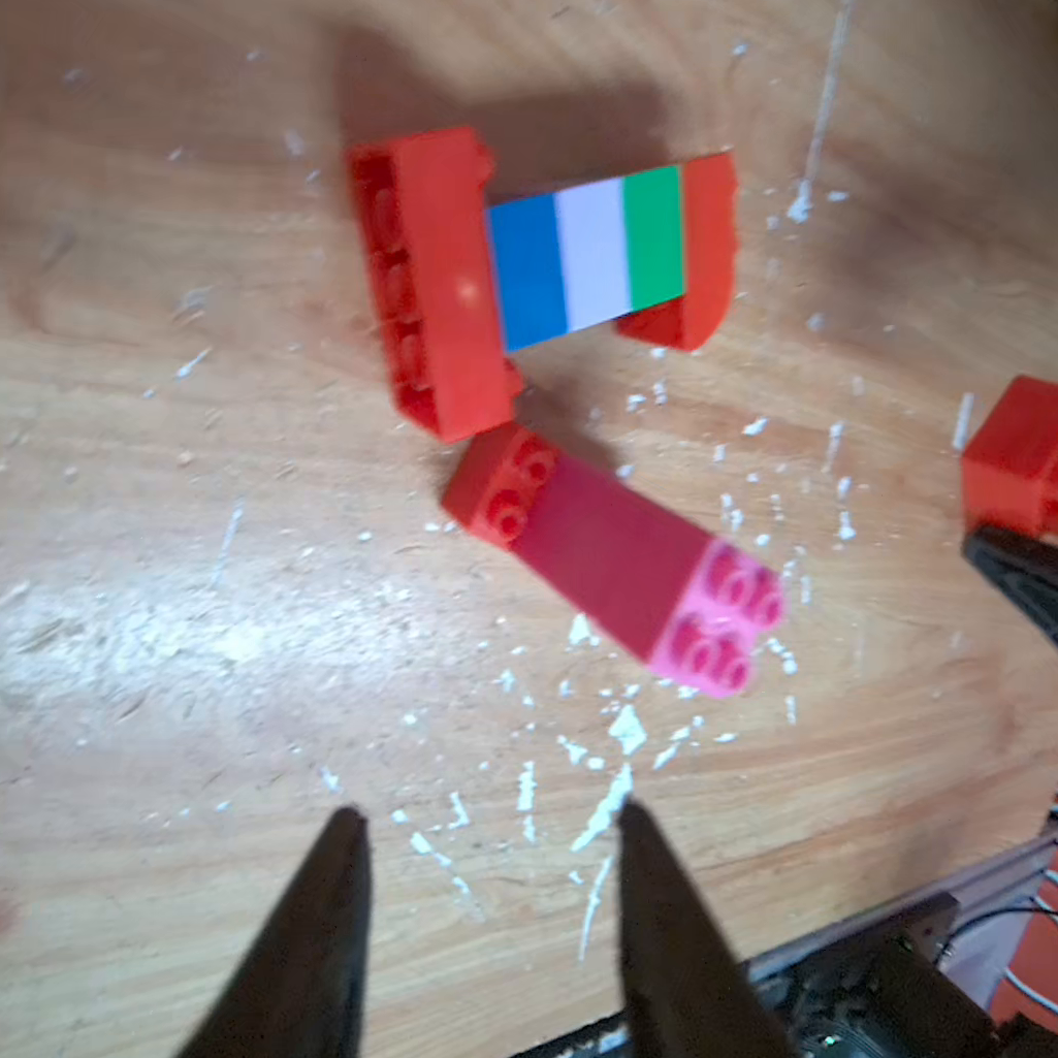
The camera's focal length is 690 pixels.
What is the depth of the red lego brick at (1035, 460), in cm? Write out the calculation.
Physical size ≈ 4.2 cm
Edge pixels: (1022, 534), (1049, 383)
Size in the image = √((1049 − 1022)² + (534 − 383)²) = 153 px
Depth = focal length × physical size ÷ size in the image = 690 × 4.2 ÷ 153 = 18.9 cm
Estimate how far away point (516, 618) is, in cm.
22.9
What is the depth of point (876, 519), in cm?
32.4
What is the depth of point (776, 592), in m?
0.16
